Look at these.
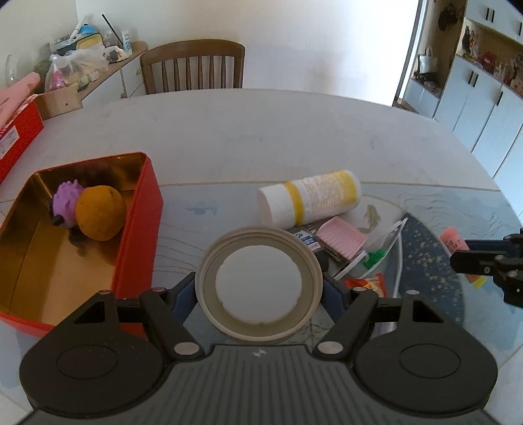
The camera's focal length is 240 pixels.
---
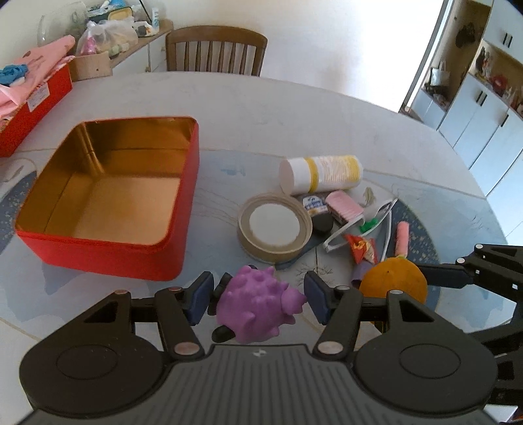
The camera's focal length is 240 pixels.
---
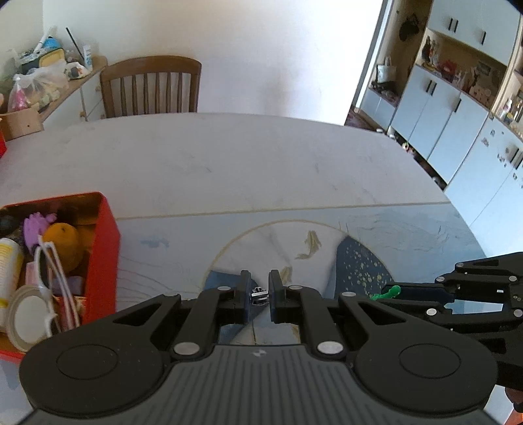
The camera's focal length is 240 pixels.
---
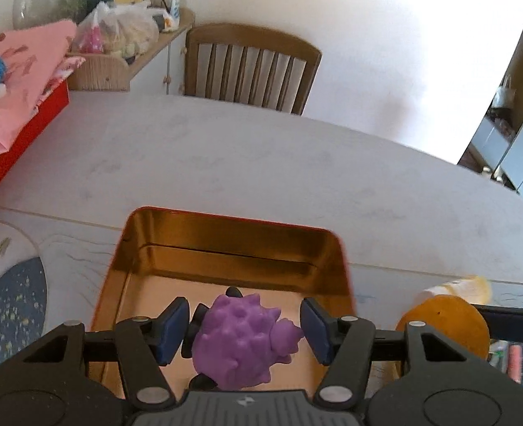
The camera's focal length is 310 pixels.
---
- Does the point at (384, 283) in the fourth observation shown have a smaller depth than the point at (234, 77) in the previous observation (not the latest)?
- yes
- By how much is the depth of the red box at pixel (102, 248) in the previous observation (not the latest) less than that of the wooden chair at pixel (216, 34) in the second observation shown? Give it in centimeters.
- 63.7 cm
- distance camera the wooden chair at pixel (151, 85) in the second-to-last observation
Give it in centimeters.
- around 88.8 cm
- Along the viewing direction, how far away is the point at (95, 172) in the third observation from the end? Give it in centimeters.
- around 29.1 cm
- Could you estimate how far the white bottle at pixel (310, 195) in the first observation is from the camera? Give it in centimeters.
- around 22.1 cm
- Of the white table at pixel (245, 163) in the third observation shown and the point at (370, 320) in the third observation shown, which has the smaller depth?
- the point at (370, 320) in the third observation shown
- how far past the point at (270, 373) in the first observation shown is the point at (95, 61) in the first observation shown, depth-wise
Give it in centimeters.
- around 45.0 cm
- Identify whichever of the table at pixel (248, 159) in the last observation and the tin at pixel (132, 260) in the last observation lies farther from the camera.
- the table
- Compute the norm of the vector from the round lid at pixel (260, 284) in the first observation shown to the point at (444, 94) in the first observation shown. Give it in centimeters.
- around 273.5 cm
